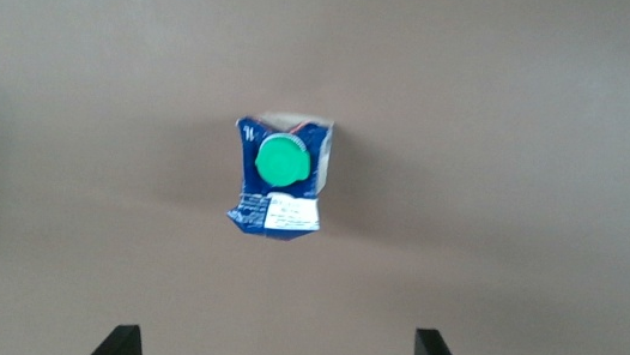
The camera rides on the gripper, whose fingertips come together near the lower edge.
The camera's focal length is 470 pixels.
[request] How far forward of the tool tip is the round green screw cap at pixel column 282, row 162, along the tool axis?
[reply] 14.3 cm.
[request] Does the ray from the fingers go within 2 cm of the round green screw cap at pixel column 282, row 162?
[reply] No.
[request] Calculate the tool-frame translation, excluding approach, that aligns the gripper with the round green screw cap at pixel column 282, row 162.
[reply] Left: 0.8 cm; up: 4.9 cm.
